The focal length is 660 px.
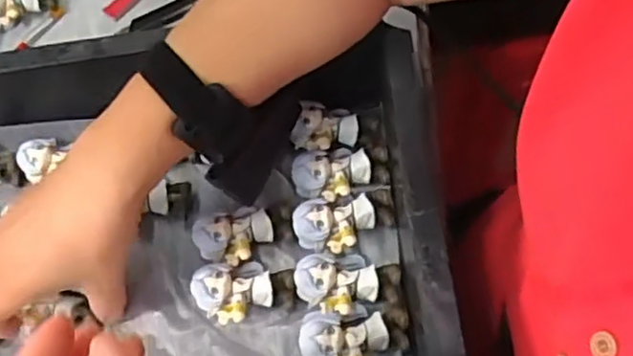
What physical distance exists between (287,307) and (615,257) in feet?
0.689

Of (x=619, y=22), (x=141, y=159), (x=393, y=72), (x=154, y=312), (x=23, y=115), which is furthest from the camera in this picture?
(x=23, y=115)

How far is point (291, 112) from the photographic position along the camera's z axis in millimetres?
396

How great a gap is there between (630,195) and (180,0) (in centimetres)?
39.3

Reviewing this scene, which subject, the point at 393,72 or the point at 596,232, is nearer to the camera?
the point at 596,232

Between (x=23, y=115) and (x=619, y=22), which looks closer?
(x=619, y=22)

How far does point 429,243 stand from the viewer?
0.332m

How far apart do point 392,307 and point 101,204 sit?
0.581 feet

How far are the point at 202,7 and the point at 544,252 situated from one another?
0.696 ft

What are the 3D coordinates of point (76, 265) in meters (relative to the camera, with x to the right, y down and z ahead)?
(-0.126, 0.046, 0.348)

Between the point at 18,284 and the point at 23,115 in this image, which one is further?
the point at 23,115

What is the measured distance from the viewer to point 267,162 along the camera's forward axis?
15.81 inches

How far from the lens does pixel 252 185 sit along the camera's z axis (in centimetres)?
40.3

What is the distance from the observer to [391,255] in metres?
0.424

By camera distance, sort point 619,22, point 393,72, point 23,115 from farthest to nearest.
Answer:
point 23,115 → point 393,72 → point 619,22

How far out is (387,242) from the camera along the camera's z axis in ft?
1.394

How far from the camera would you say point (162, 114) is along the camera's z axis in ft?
1.127

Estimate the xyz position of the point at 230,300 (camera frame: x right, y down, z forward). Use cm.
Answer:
(-5.3, 7.5, 40.8)

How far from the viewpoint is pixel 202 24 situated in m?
0.355

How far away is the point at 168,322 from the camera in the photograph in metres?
0.418

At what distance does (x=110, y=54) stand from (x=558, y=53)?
0.277m

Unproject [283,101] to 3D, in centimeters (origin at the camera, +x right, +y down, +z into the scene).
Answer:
(-1.9, -4.4, 38.9)

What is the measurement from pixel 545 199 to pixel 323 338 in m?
0.155
